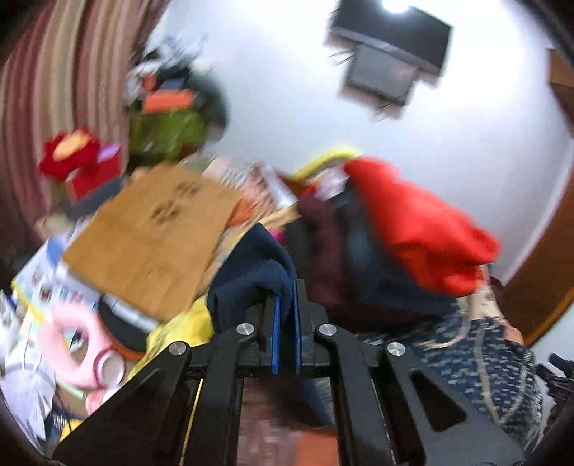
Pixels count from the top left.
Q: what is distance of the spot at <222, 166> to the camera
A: 0.864 metres
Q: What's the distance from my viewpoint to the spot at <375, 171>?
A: 0.269 metres
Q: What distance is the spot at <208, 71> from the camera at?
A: 1.105 metres
